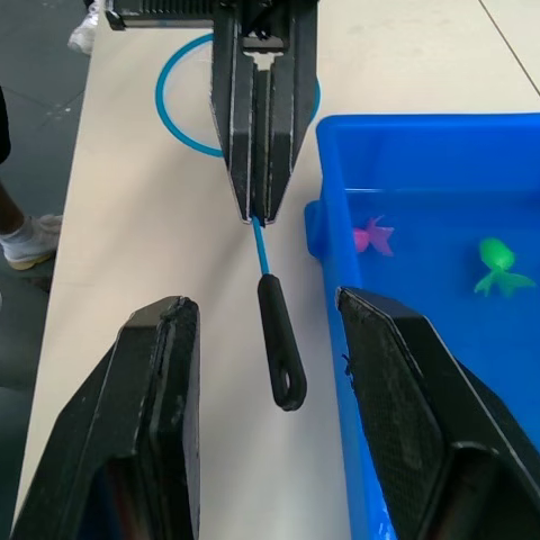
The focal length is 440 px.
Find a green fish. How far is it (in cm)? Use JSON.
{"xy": [497, 255], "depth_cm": 26.6}
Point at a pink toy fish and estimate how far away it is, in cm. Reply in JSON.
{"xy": [375, 235], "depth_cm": 28.0}
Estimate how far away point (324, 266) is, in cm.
28.2
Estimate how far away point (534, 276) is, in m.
0.274
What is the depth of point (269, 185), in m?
0.136
